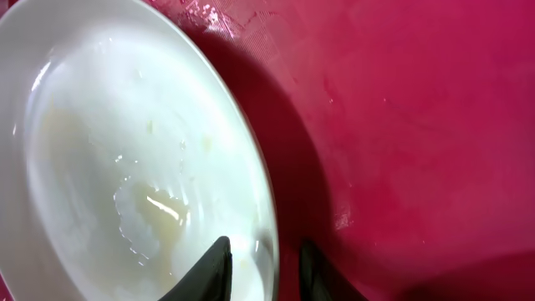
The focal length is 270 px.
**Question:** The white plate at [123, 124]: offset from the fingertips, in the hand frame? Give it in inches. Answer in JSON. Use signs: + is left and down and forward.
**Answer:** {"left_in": 2.6, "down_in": -1.2, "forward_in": 1.8}

